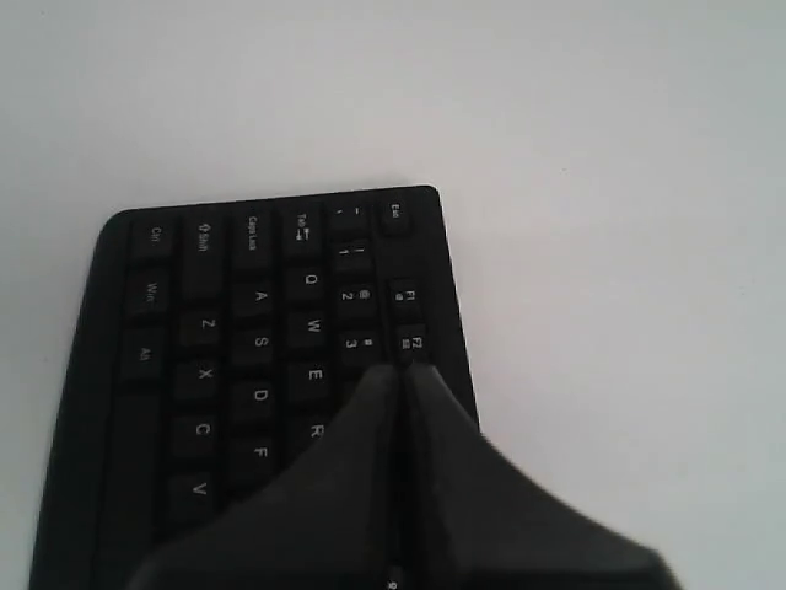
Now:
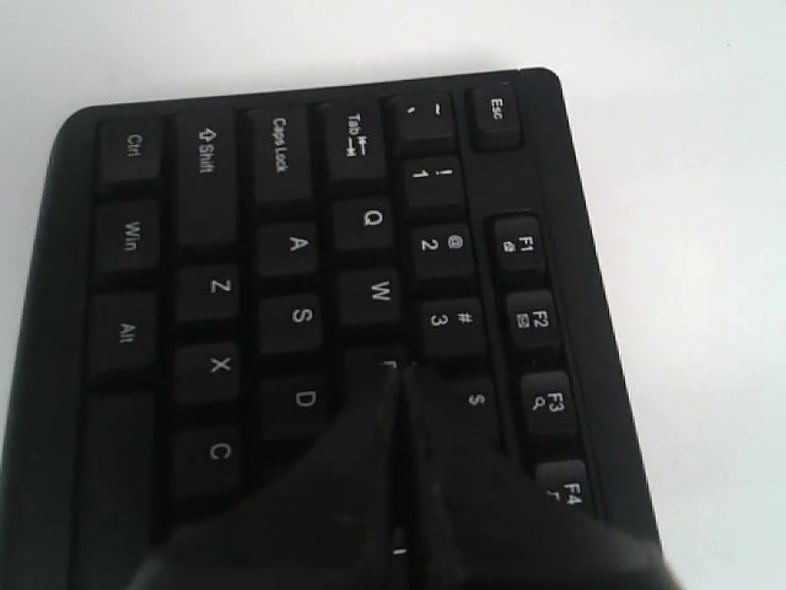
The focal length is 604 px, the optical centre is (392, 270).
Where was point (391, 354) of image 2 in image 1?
[318, 365]
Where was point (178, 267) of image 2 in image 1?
[180, 311]
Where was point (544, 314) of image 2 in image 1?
[420, 339]
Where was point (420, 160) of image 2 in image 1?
[344, 243]
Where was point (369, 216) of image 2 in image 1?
[308, 278]
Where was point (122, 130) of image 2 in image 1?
[148, 225]
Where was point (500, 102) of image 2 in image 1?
[397, 206]
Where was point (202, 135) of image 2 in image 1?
[200, 228]
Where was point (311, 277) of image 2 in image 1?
[268, 317]
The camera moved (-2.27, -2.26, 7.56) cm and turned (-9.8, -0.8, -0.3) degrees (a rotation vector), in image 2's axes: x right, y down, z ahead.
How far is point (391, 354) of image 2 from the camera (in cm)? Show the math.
Same point in image 1: (318, 365)
Lens distortion: small
With the camera's turn undone = (318, 365) rotated by (9.8, 0.8, 0.3) degrees = (327, 260)
Parallax in y = 260 - 354 = -94 px
Pixels from centre = 260 - 270 = -10 px
Depth = (focal length · move down - pixels from centre · move ahead) / parallax = (604 · (-2.26) - (-10) · 7.56) / (-94) = (-1365.04 - (-75.6)) / (-94) = -1289.44 / (-94) = 13.7 cm
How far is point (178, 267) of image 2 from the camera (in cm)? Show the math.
Same point in image 1: (180, 311)
Lens distortion: small
With the camera's turn undone = (180, 311) rotated by (9.8, 0.8, 0.3) degrees = (189, 206)
Parallax in y = 206 - 267 = -61 px
Pixels from centre = 206 - 270 = -64 px
Depth = (focal length · move down - pixels from centre · move ahead) / parallax = (604 · (-2.26) - (-64) · 7.56) / (-61) = (-1365.04 - (-483.84)) / (-61) = -881.2 / (-61) = 14.4 cm
